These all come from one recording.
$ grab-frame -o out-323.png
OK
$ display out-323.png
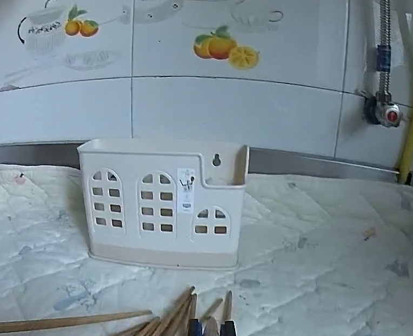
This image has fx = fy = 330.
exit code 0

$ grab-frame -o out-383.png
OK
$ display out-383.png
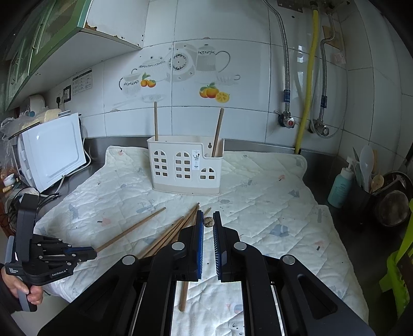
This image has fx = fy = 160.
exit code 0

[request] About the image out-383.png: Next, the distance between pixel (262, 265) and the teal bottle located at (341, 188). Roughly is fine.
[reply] 48 cm
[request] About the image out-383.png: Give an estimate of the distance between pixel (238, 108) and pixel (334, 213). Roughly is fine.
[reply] It comes to 46 cm.
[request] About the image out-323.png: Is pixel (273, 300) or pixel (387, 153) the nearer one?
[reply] Pixel (273, 300) is the nearer one.
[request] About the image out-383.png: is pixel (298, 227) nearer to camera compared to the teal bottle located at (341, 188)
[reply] yep
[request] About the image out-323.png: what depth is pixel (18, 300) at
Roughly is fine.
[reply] Close to 31 cm.
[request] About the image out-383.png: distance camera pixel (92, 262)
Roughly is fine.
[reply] It's roughly 20 cm from the lens.
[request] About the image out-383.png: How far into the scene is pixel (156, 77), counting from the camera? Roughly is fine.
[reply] I'd say 47 cm.
